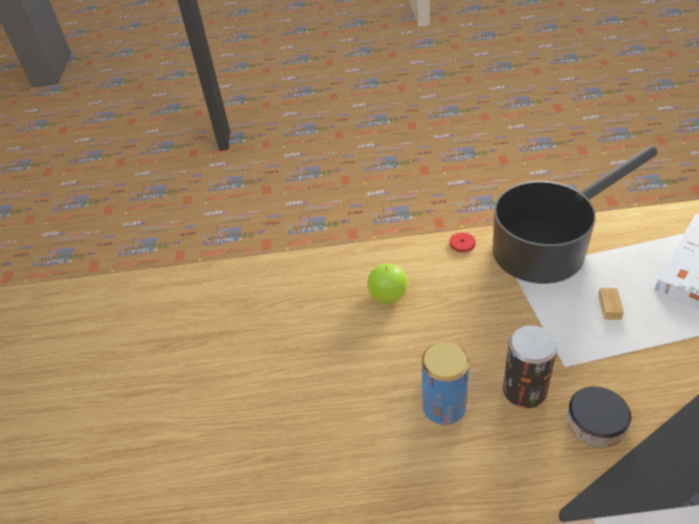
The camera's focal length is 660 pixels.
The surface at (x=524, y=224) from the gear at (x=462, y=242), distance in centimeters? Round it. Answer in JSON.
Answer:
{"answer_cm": 13}
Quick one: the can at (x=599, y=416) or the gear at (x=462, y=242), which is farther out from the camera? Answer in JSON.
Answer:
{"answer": "gear"}
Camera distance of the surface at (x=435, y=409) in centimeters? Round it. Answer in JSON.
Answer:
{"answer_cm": 96}
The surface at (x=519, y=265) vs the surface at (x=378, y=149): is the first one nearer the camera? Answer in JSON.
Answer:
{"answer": true}
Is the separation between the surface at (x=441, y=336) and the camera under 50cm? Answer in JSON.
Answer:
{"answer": false}
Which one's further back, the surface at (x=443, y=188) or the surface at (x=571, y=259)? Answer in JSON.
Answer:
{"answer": "surface at (x=443, y=188)"}
